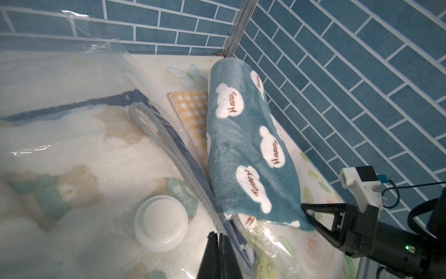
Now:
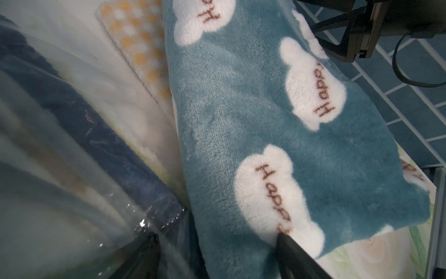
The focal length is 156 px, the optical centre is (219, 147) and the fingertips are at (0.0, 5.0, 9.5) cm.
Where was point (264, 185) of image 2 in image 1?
[247, 176]
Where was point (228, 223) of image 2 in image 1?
[232, 185]
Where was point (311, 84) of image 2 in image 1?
[271, 148]
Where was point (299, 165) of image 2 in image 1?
[262, 178]
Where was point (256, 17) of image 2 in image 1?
[251, 114]
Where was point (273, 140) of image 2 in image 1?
[252, 164]
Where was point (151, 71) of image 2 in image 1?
[191, 125]
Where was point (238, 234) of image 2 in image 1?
[236, 189]
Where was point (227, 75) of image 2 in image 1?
[236, 133]
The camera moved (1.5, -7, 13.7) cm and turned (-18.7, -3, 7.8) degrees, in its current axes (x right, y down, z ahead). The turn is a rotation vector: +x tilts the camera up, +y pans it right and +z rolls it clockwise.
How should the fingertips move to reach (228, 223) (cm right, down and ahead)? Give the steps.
In image 1: (232, 185)
Lens distortion: small
With the camera's turn undone = (232, 185) rotated by (18.7, 3, -7.8) degrees = (241, 131)
Disparity in y = 131 - 223 = -92 px
Pixels from centre = 131 - 147 = -16 px
Depth = (focal length * move down - pixels from centre * move ahead) / disparity = (156 * (-7) - (-16) * 13.7) / (-92) = (-1092 - (-219.2)) / (-92) = -872.8 / (-92) = 9.5 cm
Right of the camera ≈ 0.6 cm
Down from the camera ≈ 4.3 cm
Offset = (right, down, depth) - fingertips = (0.6, 4.3, 9.5) - (0.0, 5.0, 9.5) = (0.6, -0.7, 0.0) cm
Would closing now pinch that exact spot? yes
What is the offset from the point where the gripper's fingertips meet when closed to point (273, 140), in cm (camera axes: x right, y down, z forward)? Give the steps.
In image 1: (252, 164)
Lens distortion: small, but non-square pixels can throw off triangulation
Estimated depth ≈ 11.3 cm
Right of the camera = (x - centre x) * depth / focal length = (273 - 219) * 11.3 / 156 = 3.9 cm
Down from the camera = (y - centre y) * depth / focal length = (140 - 147) * 11.3 / 156 = -0.5 cm
Offset = (right, down, depth) - fingertips = (3.9, -0.5, 11.3) - (0.0, 5.0, 9.5) = (3.9, -5.5, 1.8) cm
Would closing now pinch that exact spot? no
